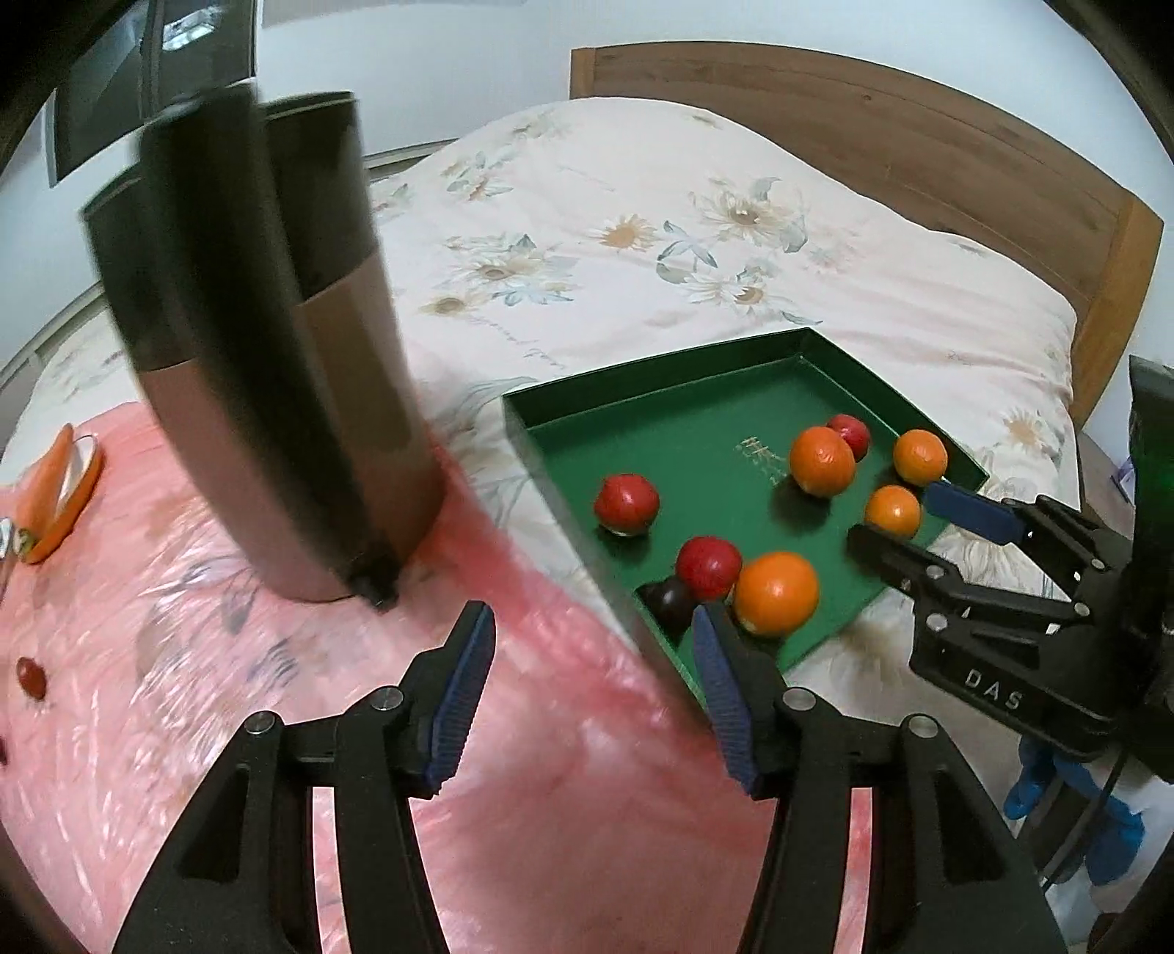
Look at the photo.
**teleop here, will the red apple at x=706, y=564 fit between the pads at 0.015 meters open?**
No

**Can you tell me which is farther away, the pink sheet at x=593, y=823 or the red apple at x=706, y=564?**
It's the red apple.

**So how far away from us is the green tray in this picture?**
Roughly 0.313 meters.

